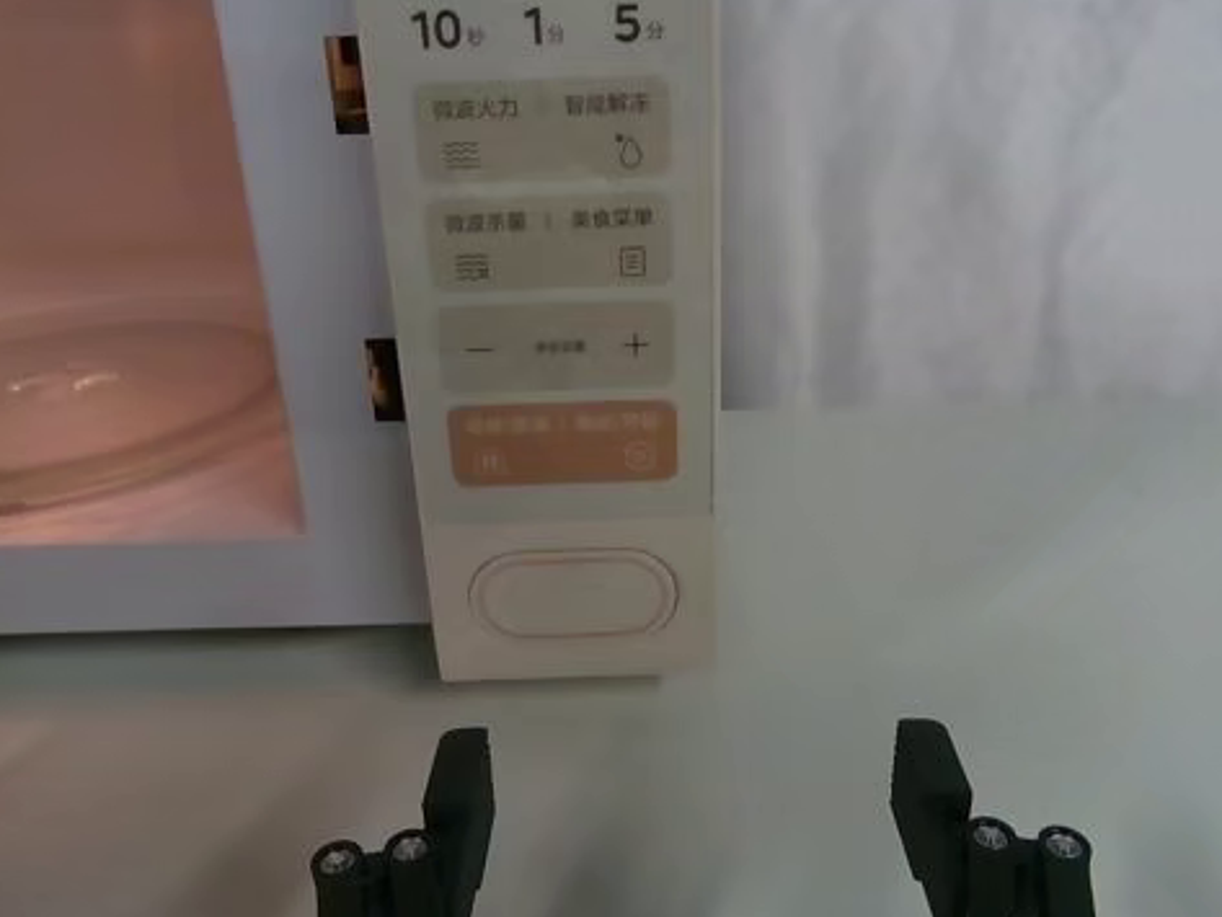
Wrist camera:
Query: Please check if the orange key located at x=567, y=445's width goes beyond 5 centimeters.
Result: No
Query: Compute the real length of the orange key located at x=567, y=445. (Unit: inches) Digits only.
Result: 2.3
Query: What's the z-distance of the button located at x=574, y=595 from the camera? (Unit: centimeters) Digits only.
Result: 27.9
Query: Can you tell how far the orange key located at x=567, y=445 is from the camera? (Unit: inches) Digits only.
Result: 10.3
